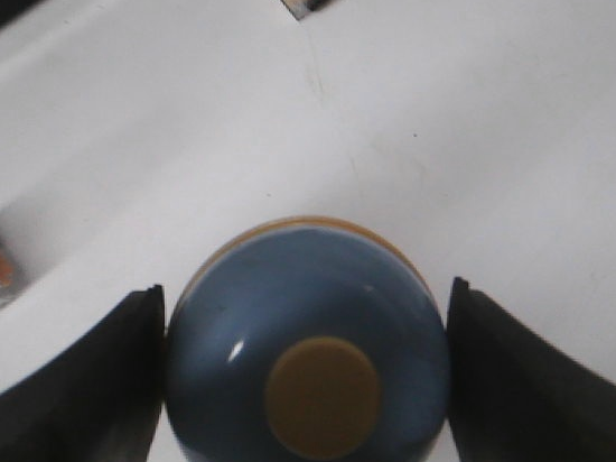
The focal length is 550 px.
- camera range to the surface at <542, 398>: 80mm.
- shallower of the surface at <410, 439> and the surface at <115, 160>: The surface at <410, 439>.
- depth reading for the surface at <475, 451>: 102mm.
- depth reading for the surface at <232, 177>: 260mm.
